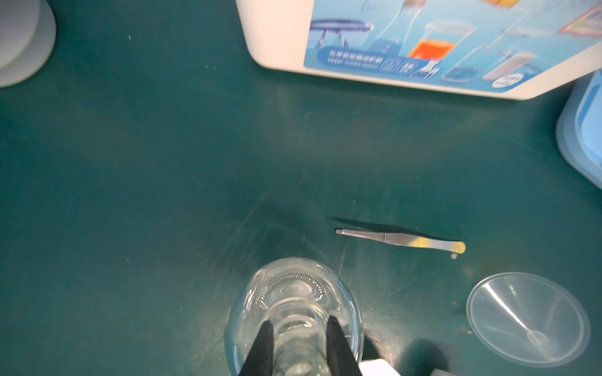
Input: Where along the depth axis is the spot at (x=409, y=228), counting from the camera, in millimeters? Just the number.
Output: 186
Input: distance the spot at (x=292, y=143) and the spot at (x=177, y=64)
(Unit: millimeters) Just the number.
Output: 117
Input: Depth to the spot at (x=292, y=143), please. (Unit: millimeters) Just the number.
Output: 184
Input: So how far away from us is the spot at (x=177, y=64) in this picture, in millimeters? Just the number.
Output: 181
